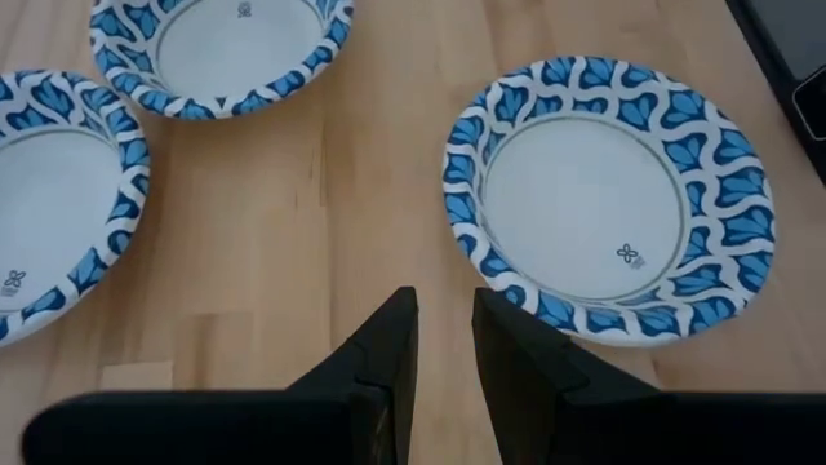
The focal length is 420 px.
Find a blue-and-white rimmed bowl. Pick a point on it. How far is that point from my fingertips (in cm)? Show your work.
Where the fingertips would meet: at (455, 309), depth ≈ 11.0 cm
Blue-and-white rimmed bowl: at (607, 185), depth ≈ 27.8 cm
Ahead = object depth − fingertip depth = 27.8 − 11.0 = 16.8 cm
Right of the fingertips ≈ 11.7 cm
Down from the fingertips ≈ -5.3 cm
Distance = √(ahead² + right² + down²) = √(16.8² + 11.7² + (-5.3)²) = 21.1 cm
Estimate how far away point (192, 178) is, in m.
0.29
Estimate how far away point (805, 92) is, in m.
0.28
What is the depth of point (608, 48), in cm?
33.0
